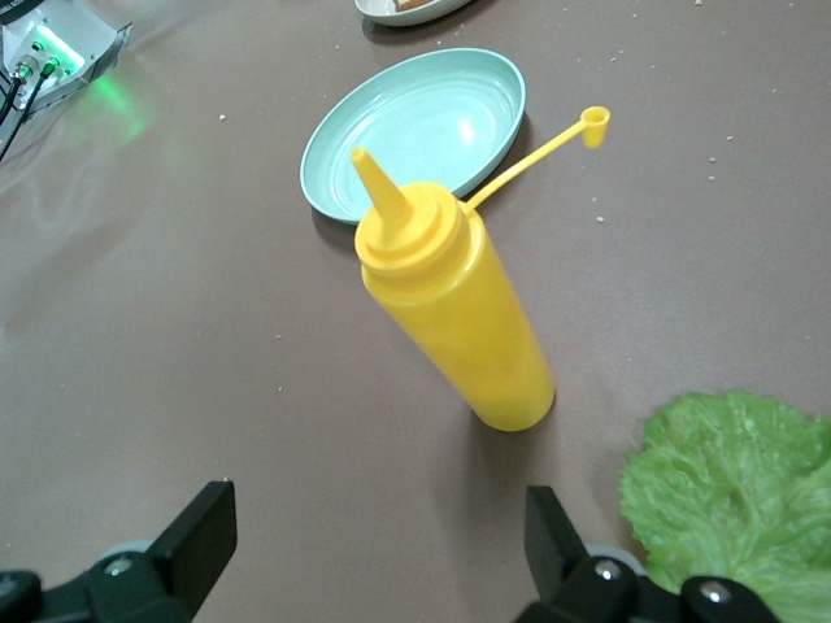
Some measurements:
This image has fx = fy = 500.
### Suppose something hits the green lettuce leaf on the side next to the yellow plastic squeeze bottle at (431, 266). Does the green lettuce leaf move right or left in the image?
Right.

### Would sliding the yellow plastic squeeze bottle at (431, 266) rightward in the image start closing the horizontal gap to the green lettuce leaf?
Yes.

